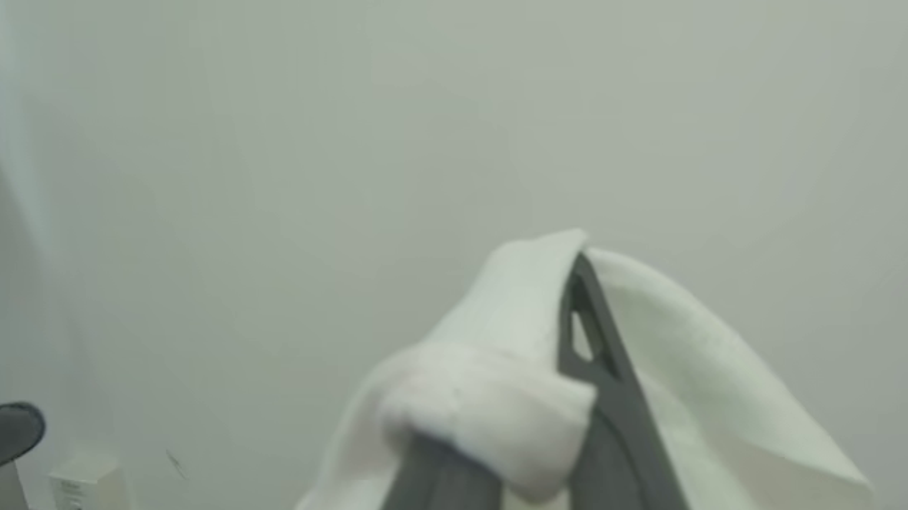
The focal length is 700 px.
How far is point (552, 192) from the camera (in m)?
0.664
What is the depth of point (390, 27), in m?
0.675
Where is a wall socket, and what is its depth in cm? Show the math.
Location: (86, 494)
Edge pixels: (55, 504), (127, 491)
Span in pixels = sqrt((127 - 55)^2 + (504 - 491)^2) = 73 px
Actual span: about 9.8 cm
Distance = focal length * actual span / span in pixels = 700 * 9.8 / 73 = 94.0 cm
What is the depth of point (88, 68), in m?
0.805
